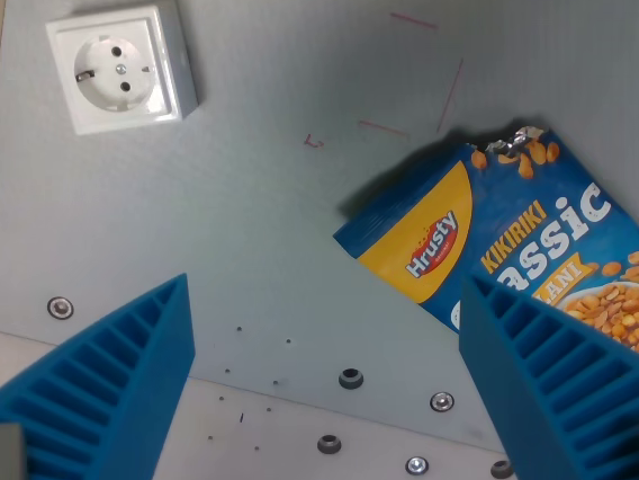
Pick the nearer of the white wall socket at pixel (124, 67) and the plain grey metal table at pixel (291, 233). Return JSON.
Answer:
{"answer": "white wall socket"}
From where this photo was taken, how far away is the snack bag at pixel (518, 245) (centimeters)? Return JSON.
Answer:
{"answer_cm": 42.9}
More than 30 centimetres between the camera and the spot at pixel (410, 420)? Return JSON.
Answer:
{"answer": true}
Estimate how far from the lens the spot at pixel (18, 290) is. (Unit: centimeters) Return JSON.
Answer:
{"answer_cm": 47.2}
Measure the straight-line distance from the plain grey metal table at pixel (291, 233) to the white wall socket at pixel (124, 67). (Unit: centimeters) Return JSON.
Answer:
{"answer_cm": 15.1}
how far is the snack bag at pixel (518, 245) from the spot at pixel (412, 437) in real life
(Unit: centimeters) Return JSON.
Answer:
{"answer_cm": 19.0}
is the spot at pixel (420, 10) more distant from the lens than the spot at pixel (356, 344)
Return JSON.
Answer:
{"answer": false}
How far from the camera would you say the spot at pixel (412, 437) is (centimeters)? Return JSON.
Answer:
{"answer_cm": 53.2}
